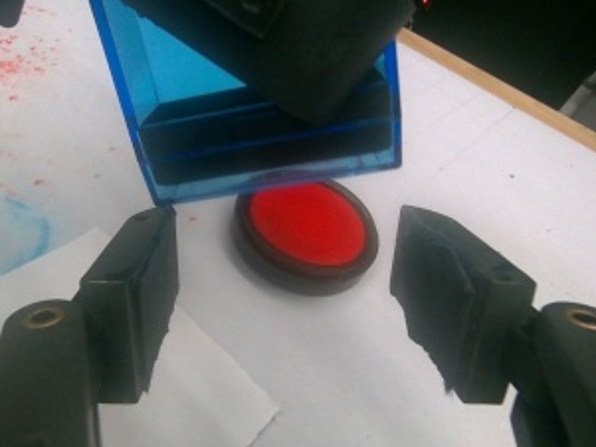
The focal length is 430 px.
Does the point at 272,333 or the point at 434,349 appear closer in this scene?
the point at 434,349

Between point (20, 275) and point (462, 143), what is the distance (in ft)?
0.93

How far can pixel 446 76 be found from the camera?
0.39 m

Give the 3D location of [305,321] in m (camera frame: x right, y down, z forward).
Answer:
(0.003, 0.040, 0.177)

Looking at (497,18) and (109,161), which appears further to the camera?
(497,18)

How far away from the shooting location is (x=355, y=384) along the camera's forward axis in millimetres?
164

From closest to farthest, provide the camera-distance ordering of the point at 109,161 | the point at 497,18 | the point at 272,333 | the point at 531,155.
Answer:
1. the point at 272,333
2. the point at 109,161
3. the point at 531,155
4. the point at 497,18

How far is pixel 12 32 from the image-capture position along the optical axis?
25.6cm

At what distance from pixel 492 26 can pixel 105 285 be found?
68.76 inches

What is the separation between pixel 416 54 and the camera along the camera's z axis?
41.2 centimetres

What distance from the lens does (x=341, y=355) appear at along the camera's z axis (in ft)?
0.56

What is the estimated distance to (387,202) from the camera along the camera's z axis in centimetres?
24.6

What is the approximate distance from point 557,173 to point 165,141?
32.0 cm

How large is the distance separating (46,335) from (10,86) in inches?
8.79

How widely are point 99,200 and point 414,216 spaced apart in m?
0.15

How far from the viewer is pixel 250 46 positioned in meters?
0.06

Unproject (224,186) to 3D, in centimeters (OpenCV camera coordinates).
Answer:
(-1.5, -0.7, 8.6)

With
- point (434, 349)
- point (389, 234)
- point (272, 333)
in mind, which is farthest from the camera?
point (389, 234)

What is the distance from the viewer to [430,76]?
384 millimetres

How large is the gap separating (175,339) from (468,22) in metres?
1.73

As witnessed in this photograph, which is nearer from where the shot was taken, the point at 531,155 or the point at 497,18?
the point at 531,155

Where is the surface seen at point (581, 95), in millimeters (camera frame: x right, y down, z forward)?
(867, -394, 1420)

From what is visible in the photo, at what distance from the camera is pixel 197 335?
15.8cm
